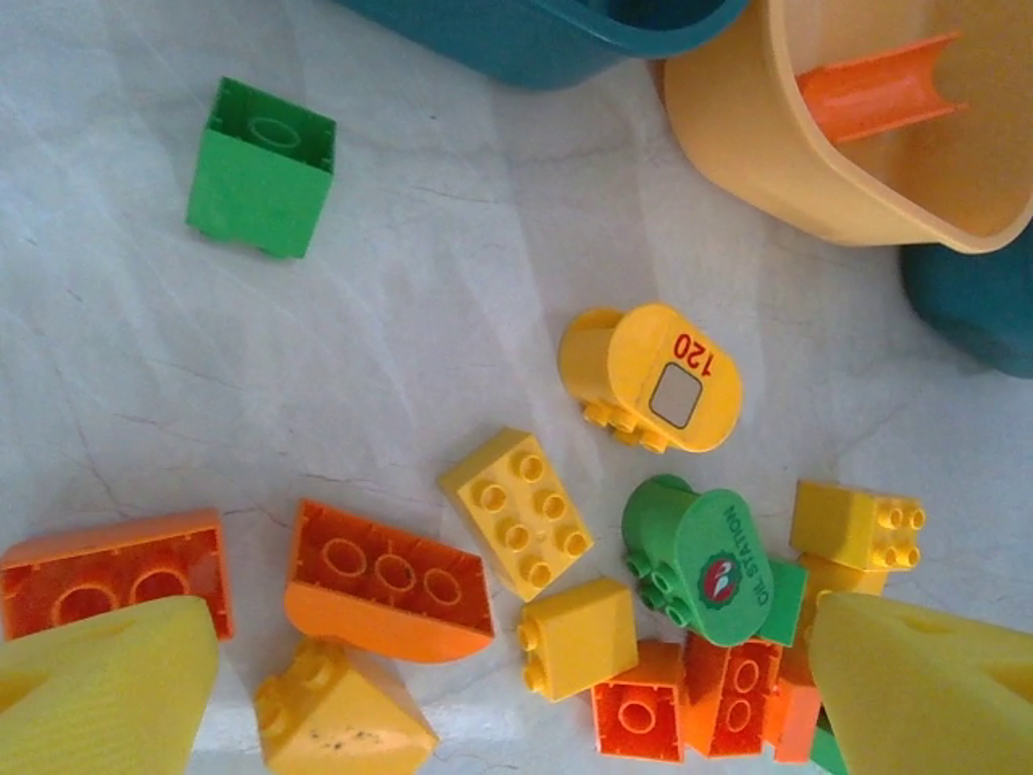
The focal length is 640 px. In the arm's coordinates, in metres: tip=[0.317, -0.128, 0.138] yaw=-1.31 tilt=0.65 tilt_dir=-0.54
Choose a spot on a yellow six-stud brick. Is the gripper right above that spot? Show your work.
Yellow six-stud brick: pixel (520, 511)
Spot straight below the gripper: (336, 504)
Error right in the picture ≈ 0.057 m
Error up in the picture ≈ -0.006 m
Picture right, in the arm's axes = (cos(yaw), sin(yaw)) = (cos(-1.31), sin(-1.31)) = (0.258, -0.966)
Picture up, in the arm's axes = (-sin(yaw), cos(yaw)) = (0.966, 0.258)
Move = error right × picture right + error up × picture up = 0.057 × (0.258, -0.966) + (-0.006) × (0.966, 0.258) = (0.009, -0.057) m
New position = tip + move = (0.317, -0.128) + (0.009, -0.057) = (0.326, -0.185) m
Distance to move = √(0.009² + (-0.057)²) = 0.058 m
Lined up (within 0.02 m)? 0.058 ≥ 0.02, so no
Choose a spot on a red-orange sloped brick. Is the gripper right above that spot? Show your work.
Red-orange sloped brick: pixel (388, 583)
Spot straight below the gripper: (336, 504)
Error right in the picture ≈ 0.013 m
Error up in the picture ≈ -0.024 m
Picture right, in the arm's axes = (cos(yaw), sin(yaw)) = (cos(-1.31), sin(-1.31)) = (0.258, -0.966)
Picture up, in the arm's axes = (-sin(yaw), cos(yaw)) = (0.966, 0.258)
Move = error right × picture right + error up × picture up = 0.013 × (0.258, -0.966) + (-0.024) × (0.966, 0.258) = (-0.020, -0.019) m
New position = tip + move = (0.317, -0.128) + (-0.020, -0.019) = (0.297, -0.147) m
Distance to move = √((-0.020)² + (-0.019)²) = 0.028 m
Lined up (within 0.02 m)? 0.028 ≥ 0.02, so no
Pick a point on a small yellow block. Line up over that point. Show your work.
Small yellow block: pixel (578, 636)
Spot straight below the gripper: (336, 504)
Error right in the picture ≈ 0.084 m
Error up in the picture ≈ -0.055 m
Picture right, in the arm's axes = (cos(yaw), sin(yaw)) = (cos(-1.31), sin(-1.31)) = (0.258, -0.966)
Picture up, in the arm's axes = (-sin(yaw), cos(yaw)) = (0.966, 0.258)
Move = error right × picture right + error up × picture up = 0.084 × (0.258, -0.966) + (-0.055) × (0.966, 0.258) = (-0.031, -0.095) m
New position = tip + move = (0.317, -0.128) + (-0.031, -0.095) = (0.286, -0.223) m
Distance to move = √((-0.031)² + (-0.095)²) = 0.100 m
Already lined up (within 0.02 m)? 0.100 ≥ 0.02, so no
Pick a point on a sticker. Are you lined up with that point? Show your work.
Sticker: pixel (719, 580)
Spot straight below the gripper: (336, 504)
Error right in the picture ≈ 0.132 m
Error up in the picture ≈ -0.037 m
Picture right, in the arm's axes = (cos(yaw), sin(yaw)) = (cos(-1.31), sin(-1.31)) = (0.258, -0.966)
Picture up, in the arm's axes = (-sin(yaw), cos(yaw)) = (0.966, 0.258)
Move = error right × picture right + error up × picture up = 0.132 × (0.258, -0.966) + (-0.037) × (0.966, 0.258) = (-0.002, -0.137) m
New position = tip + move = (0.317, -0.128) + (-0.002, -0.137) = (0.315, -0.265) m
Distance to move = √((-0.002)² + (-0.137)²) = 0.137 m
Lined up (within 0.02 m)? 0.137 ≥ 0.02, so no
